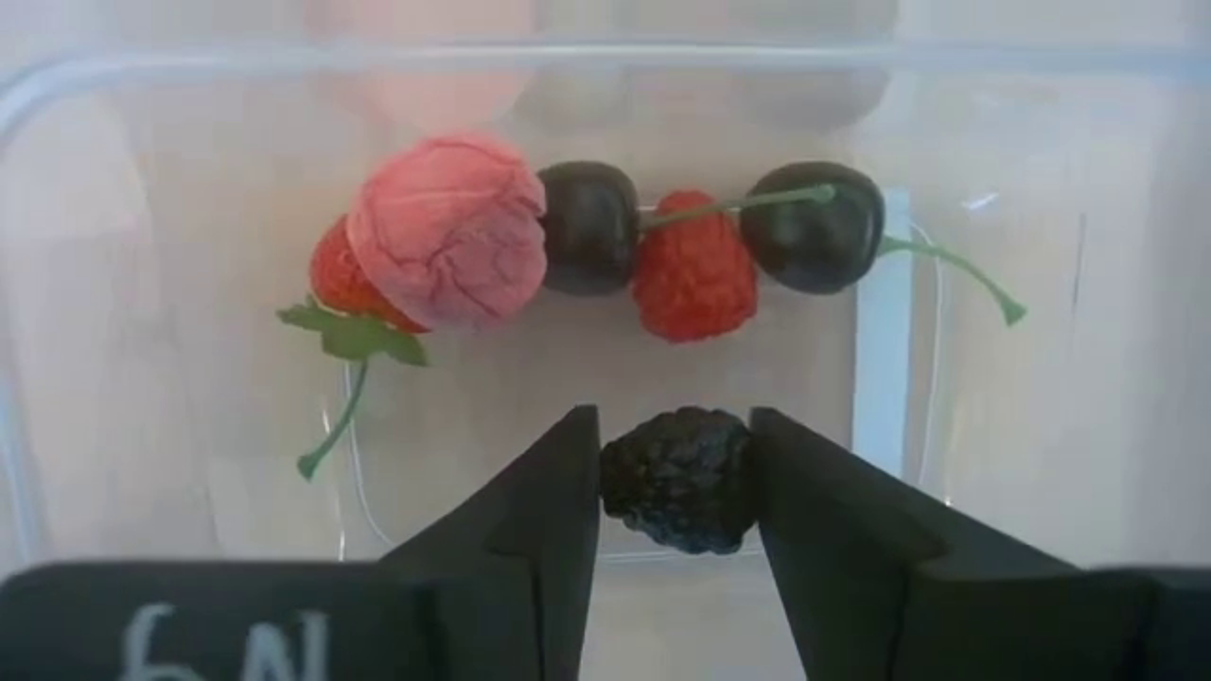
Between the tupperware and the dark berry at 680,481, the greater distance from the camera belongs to the tupperware.
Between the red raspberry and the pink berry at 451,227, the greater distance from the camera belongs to the red raspberry.
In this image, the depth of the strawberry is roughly 99 mm.
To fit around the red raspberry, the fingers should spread 22 mm.
